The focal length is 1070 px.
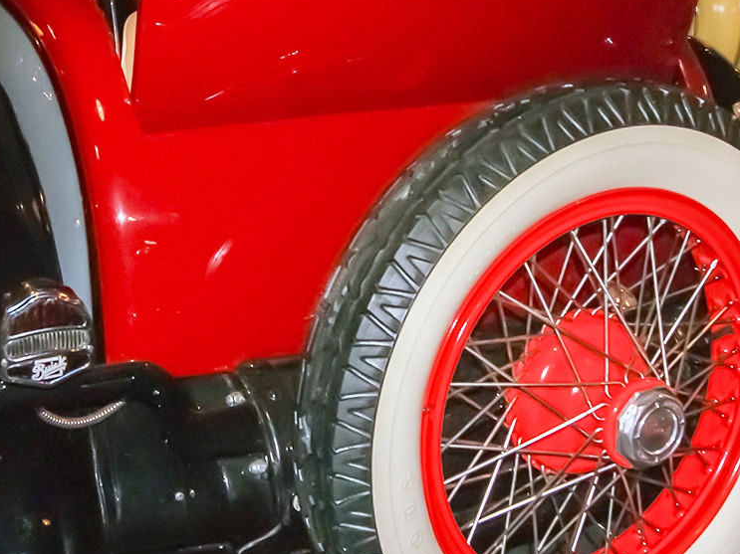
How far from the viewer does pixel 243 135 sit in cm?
166

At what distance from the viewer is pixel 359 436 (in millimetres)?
1363

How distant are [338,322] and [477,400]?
0.51m

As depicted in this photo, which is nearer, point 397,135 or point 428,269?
point 428,269

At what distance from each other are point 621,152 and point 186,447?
0.74 m

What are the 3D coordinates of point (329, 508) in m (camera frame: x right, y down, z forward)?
(-0.05, 0.29, 1.38)

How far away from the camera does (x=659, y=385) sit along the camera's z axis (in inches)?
62.6

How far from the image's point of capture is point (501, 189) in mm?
1373

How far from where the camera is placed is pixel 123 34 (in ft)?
6.20

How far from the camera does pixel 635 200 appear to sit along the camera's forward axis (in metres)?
1.53

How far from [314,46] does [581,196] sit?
445 mm

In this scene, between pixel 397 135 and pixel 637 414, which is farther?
pixel 397 135

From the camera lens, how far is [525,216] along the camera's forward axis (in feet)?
4.61

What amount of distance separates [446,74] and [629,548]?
826mm

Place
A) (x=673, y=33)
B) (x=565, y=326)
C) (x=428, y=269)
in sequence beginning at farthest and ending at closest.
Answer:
(x=673, y=33)
(x=565, y=326)
(x=428, y=269)

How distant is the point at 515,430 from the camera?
167 cm

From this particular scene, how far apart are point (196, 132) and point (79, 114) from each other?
0.60 feet

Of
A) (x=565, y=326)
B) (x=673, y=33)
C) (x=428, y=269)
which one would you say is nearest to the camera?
(x=428, y=269)

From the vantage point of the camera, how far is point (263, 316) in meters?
1.75

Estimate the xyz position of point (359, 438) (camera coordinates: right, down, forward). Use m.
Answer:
(-0.02, 0.20, 1.36)

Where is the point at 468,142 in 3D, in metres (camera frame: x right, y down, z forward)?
(0.13, -0.17, 1.39)

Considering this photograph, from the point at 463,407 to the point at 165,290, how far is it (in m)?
0.58

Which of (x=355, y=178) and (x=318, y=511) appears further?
(x=355, y=178)
